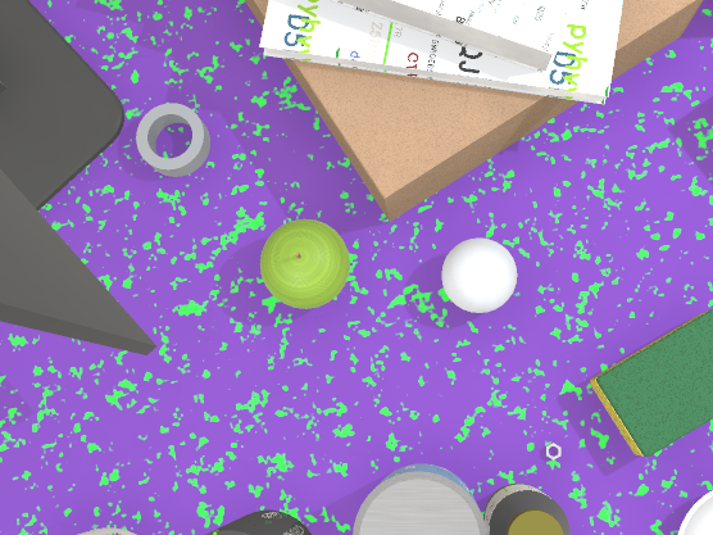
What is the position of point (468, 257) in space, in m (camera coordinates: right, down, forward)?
(0.071, -0.007, 0.593)

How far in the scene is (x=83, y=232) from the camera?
66.6cm

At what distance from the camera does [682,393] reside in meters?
0.580

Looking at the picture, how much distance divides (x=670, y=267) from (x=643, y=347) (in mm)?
57

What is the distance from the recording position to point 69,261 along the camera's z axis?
0.524 m

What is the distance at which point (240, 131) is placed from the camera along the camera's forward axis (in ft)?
2.194

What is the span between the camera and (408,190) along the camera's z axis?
0.597 metres

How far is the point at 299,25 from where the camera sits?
589mm

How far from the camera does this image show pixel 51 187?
0.664 metres

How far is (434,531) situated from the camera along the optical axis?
0.505 metres

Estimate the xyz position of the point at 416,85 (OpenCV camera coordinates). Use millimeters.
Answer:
(38, -115, 591)

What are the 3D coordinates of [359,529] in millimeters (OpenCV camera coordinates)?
(2, 144, 509)

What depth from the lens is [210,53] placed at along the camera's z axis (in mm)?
681
